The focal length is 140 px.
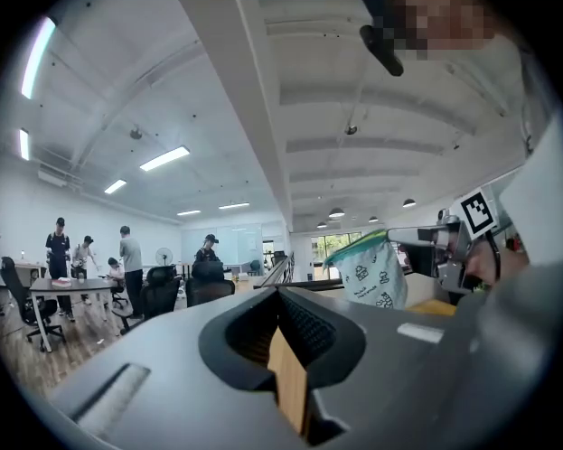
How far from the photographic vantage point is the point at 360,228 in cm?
635.0

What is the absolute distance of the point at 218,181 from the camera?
446.0 centimetres

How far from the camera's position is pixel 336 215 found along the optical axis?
4.408 metres

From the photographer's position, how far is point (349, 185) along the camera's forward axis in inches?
207.48

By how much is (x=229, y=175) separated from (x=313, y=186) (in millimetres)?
3220

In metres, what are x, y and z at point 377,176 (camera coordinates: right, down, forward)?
(3.718, -1.861, 4.495)

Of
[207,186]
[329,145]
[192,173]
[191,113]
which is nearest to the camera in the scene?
[191,113]

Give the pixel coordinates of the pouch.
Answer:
[370, 273]

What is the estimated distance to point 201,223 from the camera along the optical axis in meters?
5.712

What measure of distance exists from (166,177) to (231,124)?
10.058 feet

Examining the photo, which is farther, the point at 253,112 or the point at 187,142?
the point at 187,142

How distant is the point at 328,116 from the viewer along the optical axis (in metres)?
2.379

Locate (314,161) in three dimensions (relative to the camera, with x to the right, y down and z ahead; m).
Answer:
(1.006, -1.962, 3.903)

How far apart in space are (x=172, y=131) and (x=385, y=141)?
5.365 meters

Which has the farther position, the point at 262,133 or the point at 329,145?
the point at 329,145

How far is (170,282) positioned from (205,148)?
10.504ft

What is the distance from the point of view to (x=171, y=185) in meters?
4.035

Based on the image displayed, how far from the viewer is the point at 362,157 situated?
3672 mm
